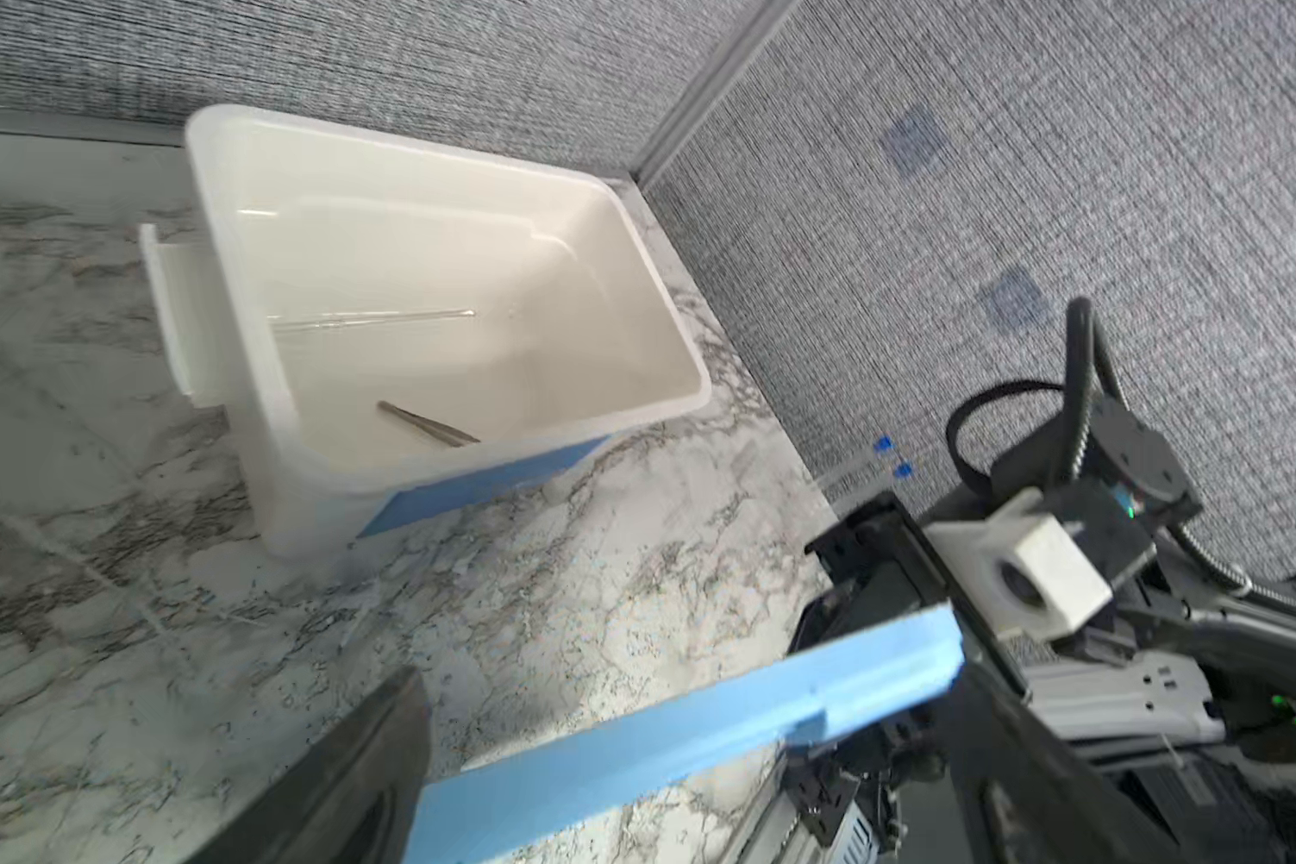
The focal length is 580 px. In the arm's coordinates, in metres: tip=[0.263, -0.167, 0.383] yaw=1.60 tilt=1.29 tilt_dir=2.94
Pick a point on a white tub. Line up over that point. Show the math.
White tub: at (209, 197)
Going straight down, the gripper lands at: (564, 749)
Offset right in the picture ≈ -0.153 m
Offset up in the picture ≈ 0.241 m
Picture right, in the arm's axes = (cos(yaw), sin(yaw)) = (cos(1.60), sin(1.60)) = (-0.029, 1.000)
Picture up, in the arm's axes = (-sin(yaw), cos(yaw)) = (-1.000, -0.029)
Move = offset right · picture right + offset up · picture up = -0.153 · (-0.029, 1.000) + 0.241 · (-1.000, -0.029) = (-0.237, -0.160) m
Target = tip + move = (0.263, -0.167) + (-0.237, -0.160) = (0.026, -0.327) m
Distance to move = √((-0.237)² + (-0.160)²) = 0.286 m
Lined up before moving (within 0.02 m)? 0.286 ≥ 0.02, so no
